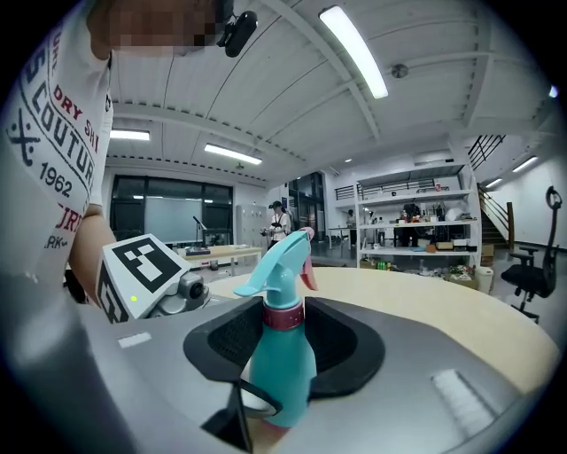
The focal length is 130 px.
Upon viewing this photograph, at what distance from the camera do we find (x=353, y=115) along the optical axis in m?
1.677

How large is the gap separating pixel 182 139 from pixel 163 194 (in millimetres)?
1750

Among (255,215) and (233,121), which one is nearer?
(233,121)

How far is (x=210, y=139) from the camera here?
2.186 metres

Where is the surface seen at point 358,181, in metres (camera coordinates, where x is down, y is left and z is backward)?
(-0.879, -1.309, -2.107)

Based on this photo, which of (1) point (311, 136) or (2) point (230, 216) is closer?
(1) point (311, 136)

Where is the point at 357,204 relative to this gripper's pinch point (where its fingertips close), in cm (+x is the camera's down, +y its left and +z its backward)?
(-50.9, -125.4, -198.3)

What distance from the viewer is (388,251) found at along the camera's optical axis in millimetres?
1768

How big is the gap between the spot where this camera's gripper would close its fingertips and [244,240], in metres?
3.785

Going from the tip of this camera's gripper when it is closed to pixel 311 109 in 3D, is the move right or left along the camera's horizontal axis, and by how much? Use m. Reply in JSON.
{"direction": "right", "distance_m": 0.437}

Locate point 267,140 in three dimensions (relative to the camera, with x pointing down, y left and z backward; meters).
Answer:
(-1.868, 0.347, -2.445)

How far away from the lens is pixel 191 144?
7.247 feet

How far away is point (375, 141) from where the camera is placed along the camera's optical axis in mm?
2133

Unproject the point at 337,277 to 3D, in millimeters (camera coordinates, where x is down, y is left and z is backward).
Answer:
(207, -239, -553)

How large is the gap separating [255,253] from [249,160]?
1.944 metres

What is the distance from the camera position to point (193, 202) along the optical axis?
345.2 centimetres

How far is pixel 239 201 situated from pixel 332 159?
2.990 meters

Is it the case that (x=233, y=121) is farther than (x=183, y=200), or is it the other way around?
(x=183, y=200)

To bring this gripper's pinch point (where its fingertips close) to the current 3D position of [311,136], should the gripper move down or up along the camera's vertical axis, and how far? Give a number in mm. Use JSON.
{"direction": "up", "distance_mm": 1947}

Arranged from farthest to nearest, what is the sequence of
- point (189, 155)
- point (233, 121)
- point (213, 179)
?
point (213, 179) → point (189, 155) → point (233, 121)

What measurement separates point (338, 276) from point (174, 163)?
165.13 inches

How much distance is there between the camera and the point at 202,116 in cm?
157.0

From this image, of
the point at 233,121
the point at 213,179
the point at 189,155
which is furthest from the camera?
the point at 213,179

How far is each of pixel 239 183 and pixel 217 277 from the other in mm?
2942

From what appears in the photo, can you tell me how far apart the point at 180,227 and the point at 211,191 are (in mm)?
1428

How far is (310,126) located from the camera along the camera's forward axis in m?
2.046

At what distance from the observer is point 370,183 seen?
2.207 m
